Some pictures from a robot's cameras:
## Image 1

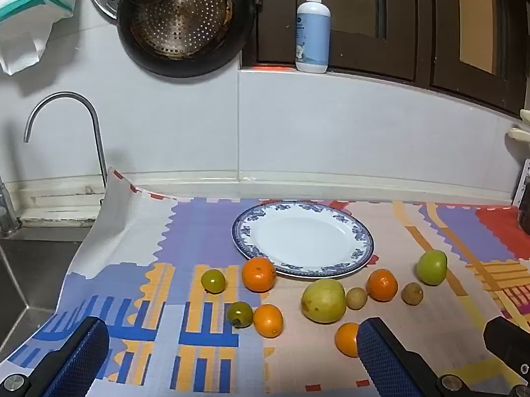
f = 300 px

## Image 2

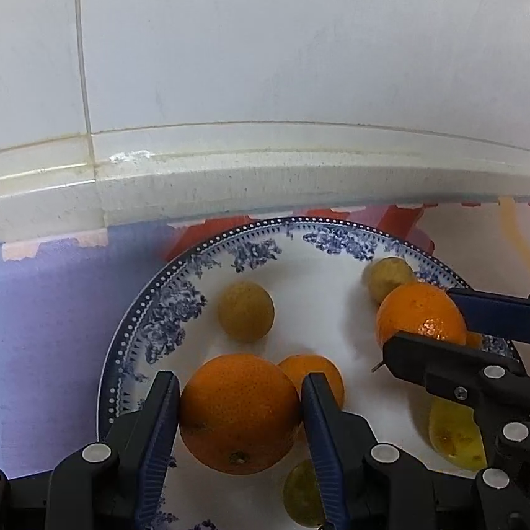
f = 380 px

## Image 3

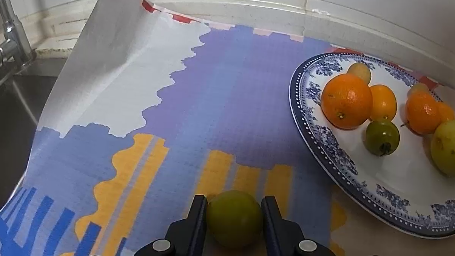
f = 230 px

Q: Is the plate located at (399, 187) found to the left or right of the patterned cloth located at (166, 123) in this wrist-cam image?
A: right
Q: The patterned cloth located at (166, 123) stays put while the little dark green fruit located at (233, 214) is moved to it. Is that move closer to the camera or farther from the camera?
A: farther
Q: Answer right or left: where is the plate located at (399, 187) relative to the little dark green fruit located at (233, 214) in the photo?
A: right
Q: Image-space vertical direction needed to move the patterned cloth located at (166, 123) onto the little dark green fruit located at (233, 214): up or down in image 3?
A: down
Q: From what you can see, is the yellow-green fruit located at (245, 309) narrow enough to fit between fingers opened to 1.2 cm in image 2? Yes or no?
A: no
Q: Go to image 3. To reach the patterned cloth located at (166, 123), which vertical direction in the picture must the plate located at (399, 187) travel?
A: up
